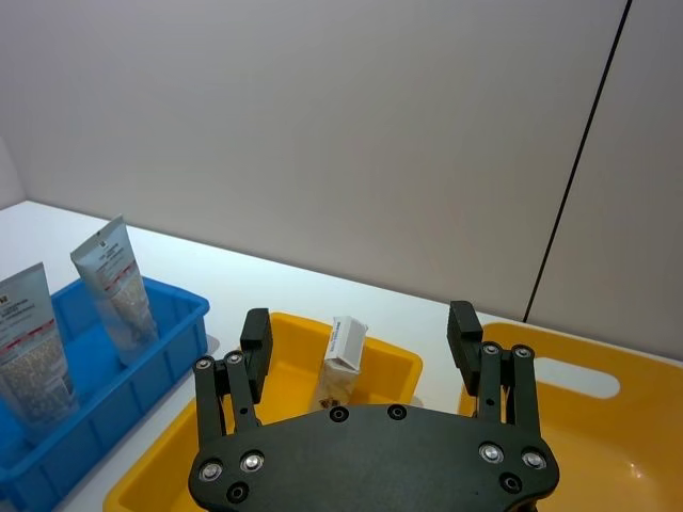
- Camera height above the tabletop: 15.3 in.
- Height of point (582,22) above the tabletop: 14.3 in.
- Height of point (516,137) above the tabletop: 9.7 in.
